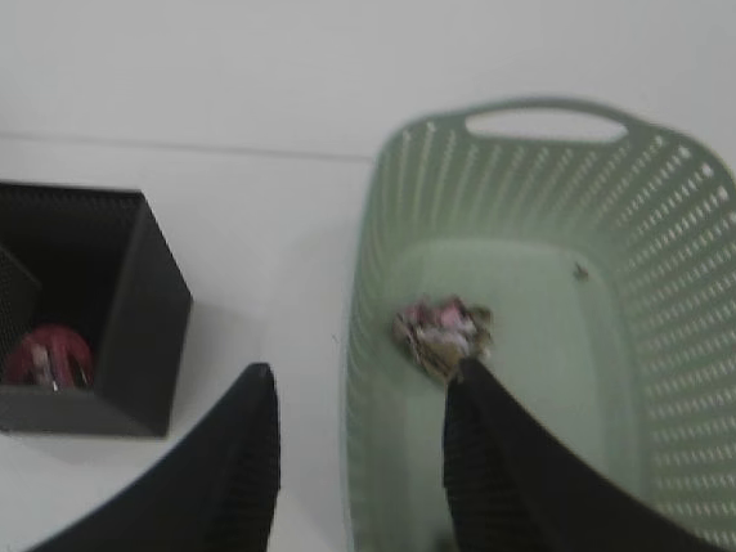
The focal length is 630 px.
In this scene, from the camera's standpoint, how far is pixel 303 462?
285 mm

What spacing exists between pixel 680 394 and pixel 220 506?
25.0 centimetres

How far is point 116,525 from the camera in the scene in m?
0.07

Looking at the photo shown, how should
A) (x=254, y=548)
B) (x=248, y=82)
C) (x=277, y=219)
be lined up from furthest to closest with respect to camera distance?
(x=248, y=82), (x=277, y=219), (x=254, y=548)

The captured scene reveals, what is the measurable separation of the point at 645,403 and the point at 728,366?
0.166 feet

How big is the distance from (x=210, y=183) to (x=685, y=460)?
0.26 metres

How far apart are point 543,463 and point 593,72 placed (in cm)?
36.2

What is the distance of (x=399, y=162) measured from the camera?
0.27 meters

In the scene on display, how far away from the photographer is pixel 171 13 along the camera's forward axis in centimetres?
38.7

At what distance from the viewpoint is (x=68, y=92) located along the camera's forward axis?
35.8 cm

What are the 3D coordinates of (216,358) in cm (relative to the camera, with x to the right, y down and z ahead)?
(-7.2, 3.9, 30.1)

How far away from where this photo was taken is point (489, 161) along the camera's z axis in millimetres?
284

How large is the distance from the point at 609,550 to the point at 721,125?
1.263 feet

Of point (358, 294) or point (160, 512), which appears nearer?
point (160, 512)

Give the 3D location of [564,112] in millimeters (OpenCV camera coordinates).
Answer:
(118, -99, 379)

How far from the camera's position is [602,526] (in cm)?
6.9

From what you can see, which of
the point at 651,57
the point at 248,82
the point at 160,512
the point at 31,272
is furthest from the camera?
the point at 651,57

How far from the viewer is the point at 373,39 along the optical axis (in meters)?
0.39

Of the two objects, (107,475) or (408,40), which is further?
(408,40)

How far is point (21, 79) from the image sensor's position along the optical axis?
35.9 centimetres

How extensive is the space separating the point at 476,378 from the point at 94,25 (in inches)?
14.52

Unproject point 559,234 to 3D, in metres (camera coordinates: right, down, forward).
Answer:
(0.099, -0.021, 0.328)

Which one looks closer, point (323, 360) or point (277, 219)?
point (323, 360)
